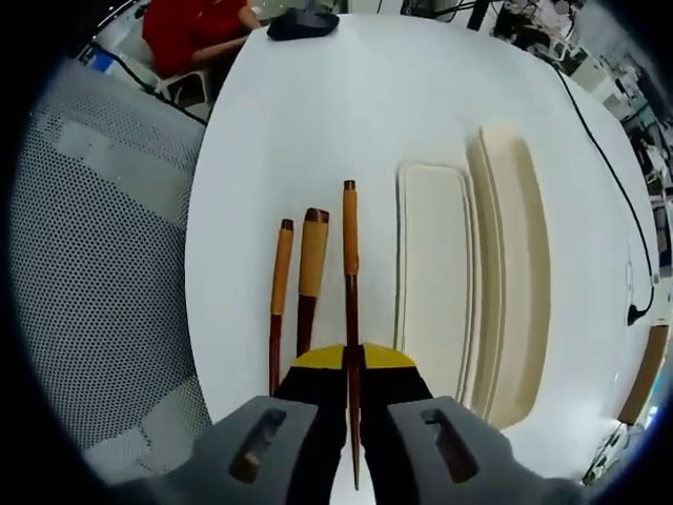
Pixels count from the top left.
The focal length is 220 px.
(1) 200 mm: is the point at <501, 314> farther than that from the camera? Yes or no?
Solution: No.
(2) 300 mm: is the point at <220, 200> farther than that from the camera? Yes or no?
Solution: No.
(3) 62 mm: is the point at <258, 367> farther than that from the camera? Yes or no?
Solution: Yes.
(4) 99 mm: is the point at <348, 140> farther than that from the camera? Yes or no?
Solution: Yes.
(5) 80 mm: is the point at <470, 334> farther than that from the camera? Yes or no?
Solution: Yes.
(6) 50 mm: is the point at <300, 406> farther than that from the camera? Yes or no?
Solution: Yes.
